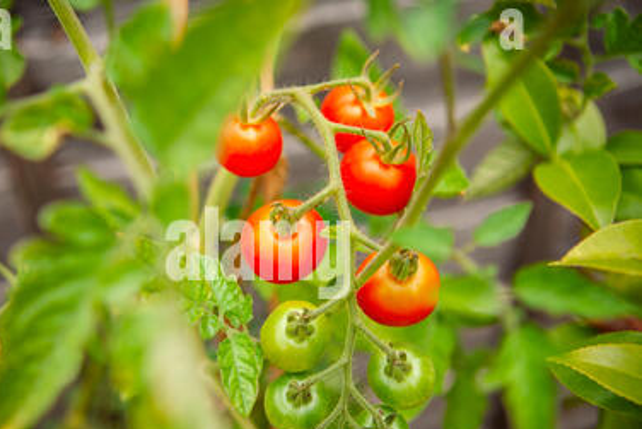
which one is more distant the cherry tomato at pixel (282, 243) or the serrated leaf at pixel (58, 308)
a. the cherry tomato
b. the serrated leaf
a
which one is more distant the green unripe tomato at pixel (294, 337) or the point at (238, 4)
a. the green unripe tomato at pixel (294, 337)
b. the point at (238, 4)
a
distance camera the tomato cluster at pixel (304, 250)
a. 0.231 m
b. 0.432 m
a
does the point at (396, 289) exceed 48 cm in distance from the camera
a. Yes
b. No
b
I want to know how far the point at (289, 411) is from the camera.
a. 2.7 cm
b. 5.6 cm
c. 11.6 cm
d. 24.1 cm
d
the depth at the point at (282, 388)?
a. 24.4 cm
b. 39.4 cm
a
